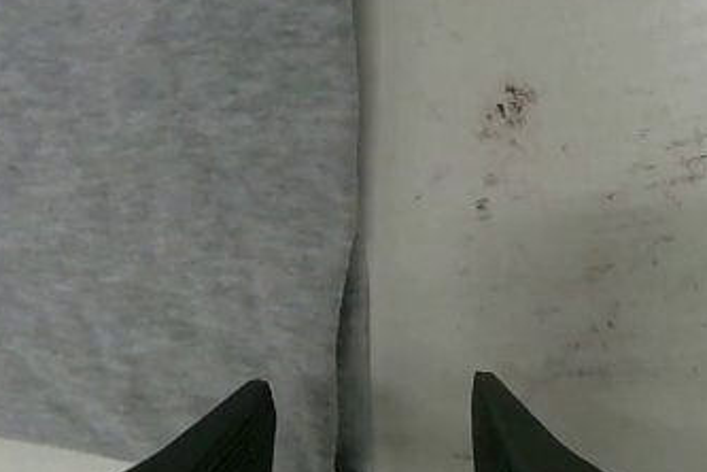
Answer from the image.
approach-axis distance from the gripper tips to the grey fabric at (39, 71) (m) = 0.08
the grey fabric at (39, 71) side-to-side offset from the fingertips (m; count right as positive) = -0.08
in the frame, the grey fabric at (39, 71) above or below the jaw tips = above
